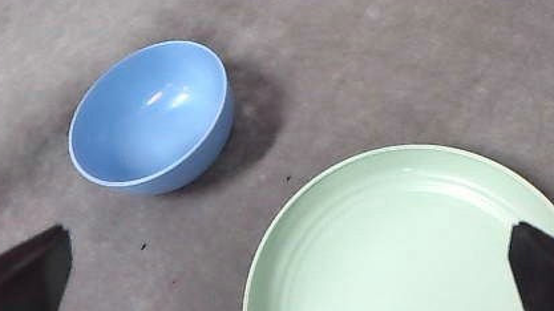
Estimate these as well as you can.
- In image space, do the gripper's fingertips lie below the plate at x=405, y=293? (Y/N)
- N
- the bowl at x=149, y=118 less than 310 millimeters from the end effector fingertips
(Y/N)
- N
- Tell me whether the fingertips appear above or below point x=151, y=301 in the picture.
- above
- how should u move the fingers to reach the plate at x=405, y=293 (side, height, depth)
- 70 millimeters to the right, 170 millimeters down, 193 millimeters forward
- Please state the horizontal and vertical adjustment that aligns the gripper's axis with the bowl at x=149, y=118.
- 122 millimeters to the left, 132 millimeters down
